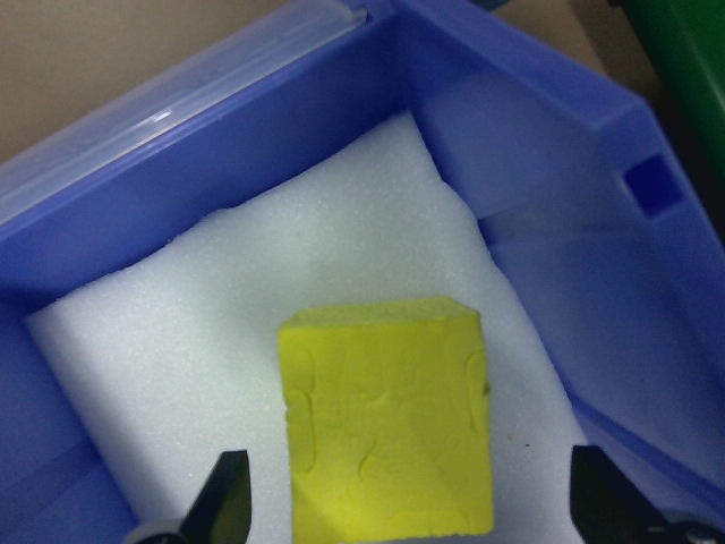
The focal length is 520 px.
Q1. In three-dimensional space, how far apart are point (682, 118) and the yellow block seen at (392, 419)?
A: 0.290 m
B: 0.149 m
A1. B

Q2. In three-dimensional space, how far apart are point (509, 42) and point (521, 350)?
A: 0.124 m
B: 0.075 m
C: 0.205 m
D: 0.339 m
A2. A

Q3. In three-dimensional space, how far apart are point (223, 524) and point (420, 230)?
A: 0.129 m
B: 0.292 m
C: 0.086 m
D: 0.194 m
A3. A

Q4. In three-dimensional space, how far apart are point (107, 402) and point (255, 87)?
A: 0.136 m
B: 0.091 m
A4. A

Q5. Tell me the distance from the viewpoint to point (509, 42).
A: 0.075 m
B: 0.126 m
A5. B

